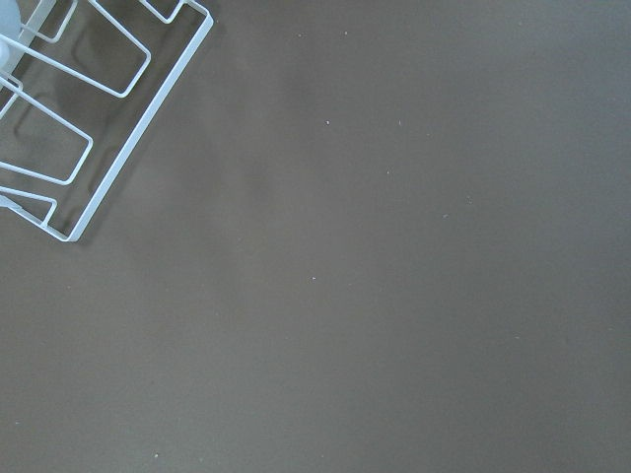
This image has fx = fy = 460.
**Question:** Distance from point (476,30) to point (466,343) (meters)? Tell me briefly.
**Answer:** That's roughly 0.263 meters.

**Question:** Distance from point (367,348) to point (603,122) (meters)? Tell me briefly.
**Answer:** That's roughly 0.273 meters.

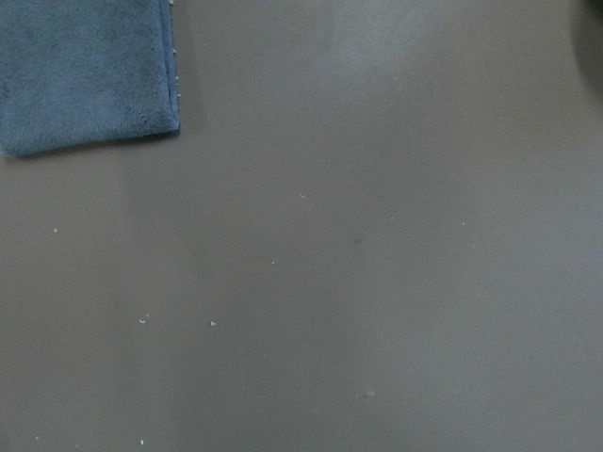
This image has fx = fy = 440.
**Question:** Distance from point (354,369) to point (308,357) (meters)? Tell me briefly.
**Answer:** That's roughly 0.030 meters.

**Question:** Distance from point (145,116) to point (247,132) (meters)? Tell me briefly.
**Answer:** That's roughly 0.064 meters.

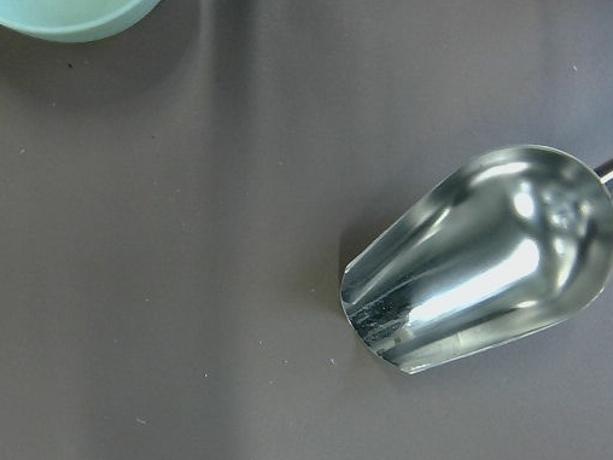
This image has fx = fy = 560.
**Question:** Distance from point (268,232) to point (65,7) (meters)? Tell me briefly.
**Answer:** That's roughly 0.179 meters.

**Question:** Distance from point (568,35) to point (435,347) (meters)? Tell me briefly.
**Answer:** That's roughly 0.202 meters.

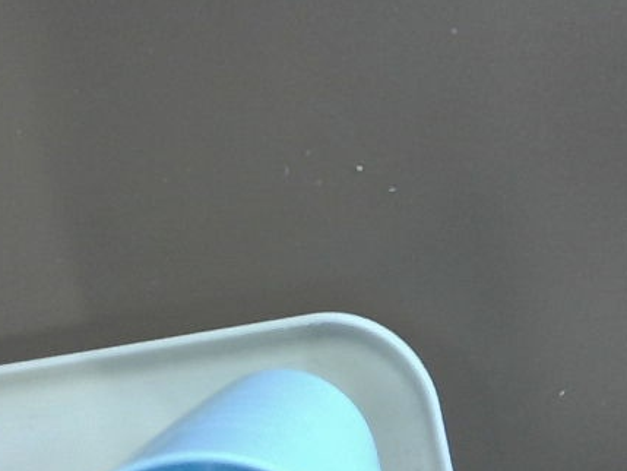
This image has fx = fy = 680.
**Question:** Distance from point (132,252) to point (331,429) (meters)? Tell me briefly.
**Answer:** That's roughly 0.102 meters.

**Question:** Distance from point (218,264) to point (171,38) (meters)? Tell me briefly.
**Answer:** That's roughly 0.081 meters.

